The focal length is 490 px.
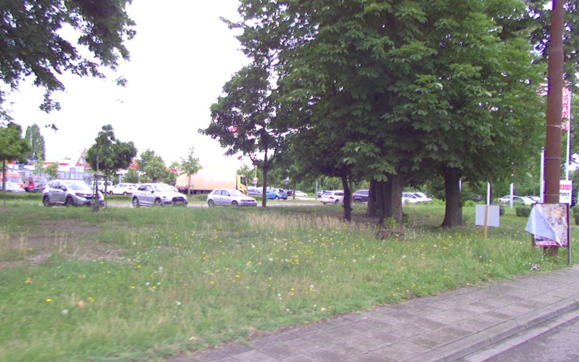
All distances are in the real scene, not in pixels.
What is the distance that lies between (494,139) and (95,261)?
13267mm

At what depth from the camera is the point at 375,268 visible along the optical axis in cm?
777

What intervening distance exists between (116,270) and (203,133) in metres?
23.5

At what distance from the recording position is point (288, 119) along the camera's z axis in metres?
21.4

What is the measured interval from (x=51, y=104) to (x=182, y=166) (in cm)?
2937

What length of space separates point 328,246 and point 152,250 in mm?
3516

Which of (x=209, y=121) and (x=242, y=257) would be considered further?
(x=209, y=121)

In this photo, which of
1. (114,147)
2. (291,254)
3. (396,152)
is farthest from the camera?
(114,147)

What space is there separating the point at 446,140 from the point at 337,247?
816 cm

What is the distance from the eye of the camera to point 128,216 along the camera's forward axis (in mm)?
17940

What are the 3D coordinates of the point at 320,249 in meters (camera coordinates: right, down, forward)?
(0.54, 1.20, 8.99)

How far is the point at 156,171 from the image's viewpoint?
64958 millimetres

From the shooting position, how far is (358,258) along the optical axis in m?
8.75

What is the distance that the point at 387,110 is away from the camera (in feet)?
54.7

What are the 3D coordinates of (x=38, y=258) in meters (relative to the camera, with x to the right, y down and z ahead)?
(-4.66, 1.38, 8.46)

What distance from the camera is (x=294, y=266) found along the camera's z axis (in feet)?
26.2

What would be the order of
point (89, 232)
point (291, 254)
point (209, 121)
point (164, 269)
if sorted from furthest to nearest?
point (209, 121) → point (89, 232) → point (291, 254) → point (164, 269)

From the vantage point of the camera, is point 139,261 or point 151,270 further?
point 139,261

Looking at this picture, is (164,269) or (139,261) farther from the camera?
(139,261)

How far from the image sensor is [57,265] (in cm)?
777

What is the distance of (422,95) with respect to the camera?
47.0 feet

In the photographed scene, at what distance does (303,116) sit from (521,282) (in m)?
14.1

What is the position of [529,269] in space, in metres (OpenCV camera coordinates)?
(4.32, 1.57, 9.54)
